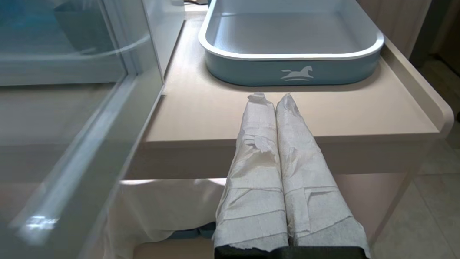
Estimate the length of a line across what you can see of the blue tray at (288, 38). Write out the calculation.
Actual size: about 33.9 cm
Edges: (199, 41), (383, 35)
Apparent size = sqrt((383 - 199)^2 + (41 - 35)^2) = 184 px
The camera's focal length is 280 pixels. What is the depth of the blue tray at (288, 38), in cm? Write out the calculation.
Distance from the camera = focal length * actual size / apparent size = 280 * 33.9 / 184 = 51.6 cm
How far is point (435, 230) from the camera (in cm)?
122.6
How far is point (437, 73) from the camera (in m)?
2.103
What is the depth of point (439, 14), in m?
1.925
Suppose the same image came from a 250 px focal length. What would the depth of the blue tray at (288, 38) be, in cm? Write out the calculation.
Distance from the camera = focal length * actual size / apparent size = 250 * 33.9 / 184 = 46.1 cm
